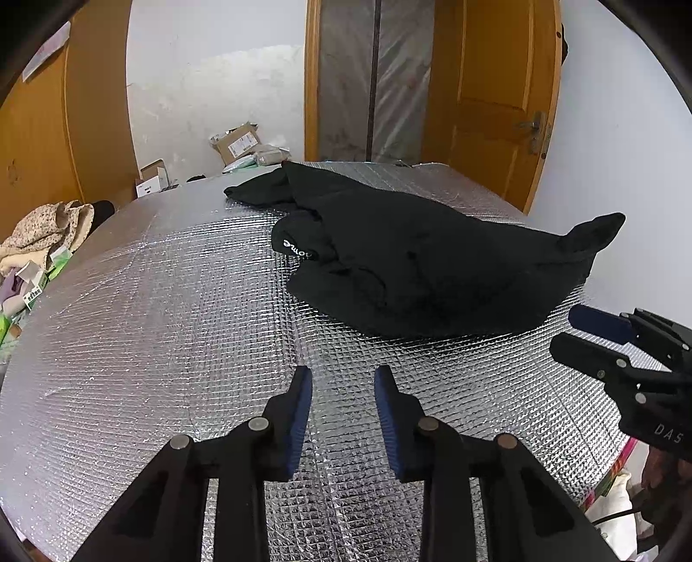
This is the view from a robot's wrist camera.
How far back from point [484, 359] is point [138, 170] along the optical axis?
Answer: 80.6 centimeters
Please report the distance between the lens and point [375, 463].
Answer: 13.3 centimeters
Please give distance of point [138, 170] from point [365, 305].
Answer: 155.6 centimeters
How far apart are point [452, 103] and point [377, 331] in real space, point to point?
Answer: 154.7 centimeters
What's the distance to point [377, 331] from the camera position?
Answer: 20.6 centimeters
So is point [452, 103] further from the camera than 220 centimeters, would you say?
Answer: No
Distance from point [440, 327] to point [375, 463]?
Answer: 12.0 centimeters
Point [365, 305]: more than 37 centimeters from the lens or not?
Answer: No
